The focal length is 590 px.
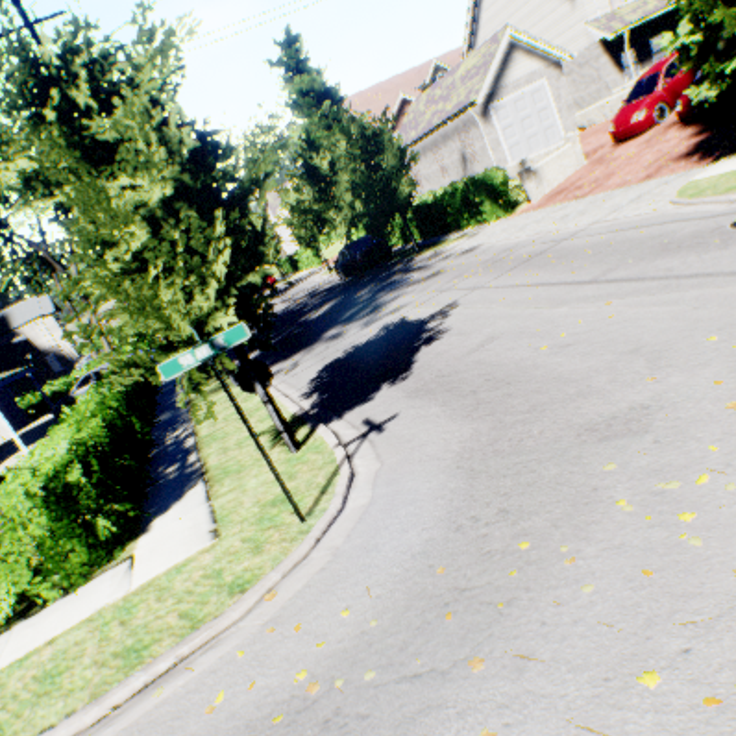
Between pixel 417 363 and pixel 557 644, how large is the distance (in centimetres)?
762

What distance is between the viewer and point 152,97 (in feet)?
25.2

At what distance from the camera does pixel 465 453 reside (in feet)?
21.6

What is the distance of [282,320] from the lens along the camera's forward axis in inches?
1094

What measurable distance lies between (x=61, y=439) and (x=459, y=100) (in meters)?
27.4

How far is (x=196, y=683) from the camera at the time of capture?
489cm

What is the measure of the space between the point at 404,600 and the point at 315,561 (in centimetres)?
147

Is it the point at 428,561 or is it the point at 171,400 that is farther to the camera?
the point at 171,400

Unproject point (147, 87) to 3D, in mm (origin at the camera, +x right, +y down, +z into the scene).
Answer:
(-2647, -3327, 7395)

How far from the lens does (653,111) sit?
2211cm

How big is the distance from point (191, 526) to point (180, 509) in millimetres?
993

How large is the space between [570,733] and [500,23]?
131 feet

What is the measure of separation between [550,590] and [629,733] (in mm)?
1206

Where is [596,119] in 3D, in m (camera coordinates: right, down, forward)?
(11.05, -11.89, 29.39)

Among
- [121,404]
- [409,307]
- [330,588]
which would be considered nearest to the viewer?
[330,588]

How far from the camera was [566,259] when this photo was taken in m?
13.1

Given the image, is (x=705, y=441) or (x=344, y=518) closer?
(x=705, y=441)

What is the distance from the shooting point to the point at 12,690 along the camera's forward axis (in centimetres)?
606

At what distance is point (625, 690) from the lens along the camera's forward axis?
3.07 metres

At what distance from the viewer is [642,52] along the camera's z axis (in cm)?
3153

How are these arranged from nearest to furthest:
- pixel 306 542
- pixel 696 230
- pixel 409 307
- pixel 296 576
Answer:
1. pixel 296 576
2. pixel 306 542
3. pixel 696 230
4. pixel 409 307

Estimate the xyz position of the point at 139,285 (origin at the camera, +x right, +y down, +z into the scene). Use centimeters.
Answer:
(-284, -99, 750)

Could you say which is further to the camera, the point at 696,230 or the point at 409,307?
the point at 409,307
